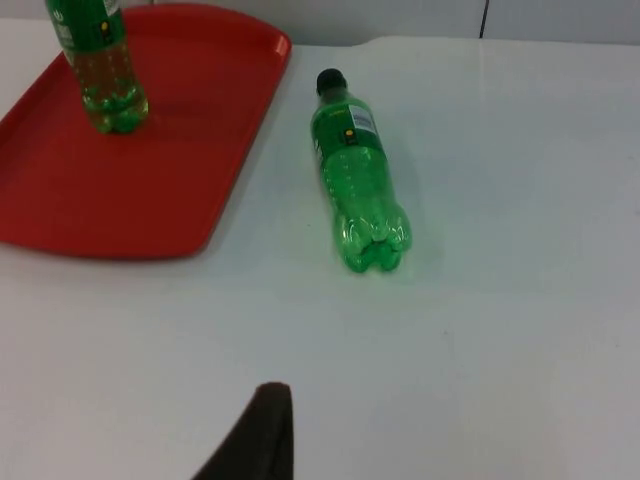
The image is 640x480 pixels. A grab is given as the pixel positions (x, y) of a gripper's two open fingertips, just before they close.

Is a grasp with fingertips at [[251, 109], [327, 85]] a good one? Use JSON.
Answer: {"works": false, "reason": "slips"}

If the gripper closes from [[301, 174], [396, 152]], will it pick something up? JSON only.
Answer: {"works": true}

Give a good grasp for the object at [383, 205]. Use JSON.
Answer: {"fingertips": [[305, 161], [389, 149]]}

